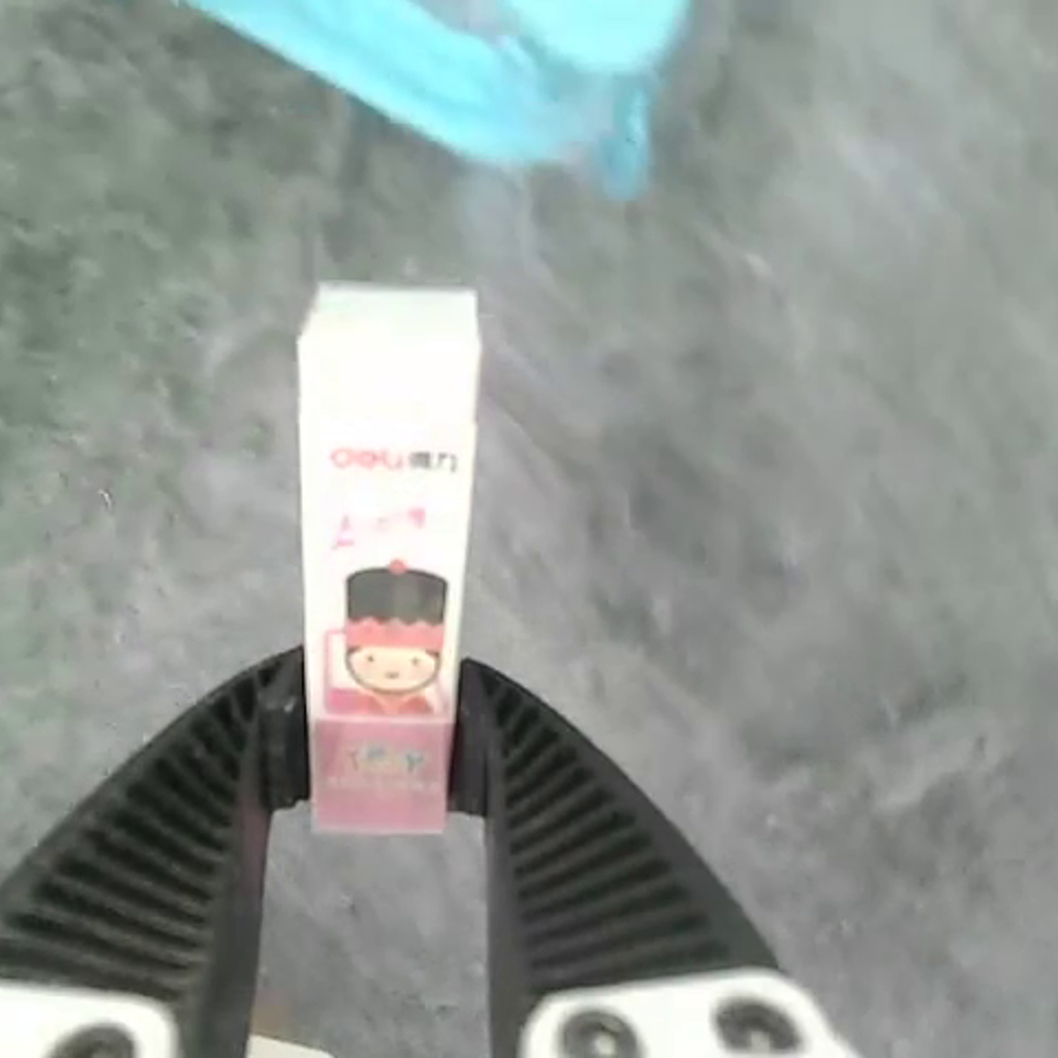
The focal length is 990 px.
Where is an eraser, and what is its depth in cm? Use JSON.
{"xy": [386, 488], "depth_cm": 10.5}
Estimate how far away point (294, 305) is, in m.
0.226
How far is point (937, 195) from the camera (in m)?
0.233
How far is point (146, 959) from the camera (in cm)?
8.1
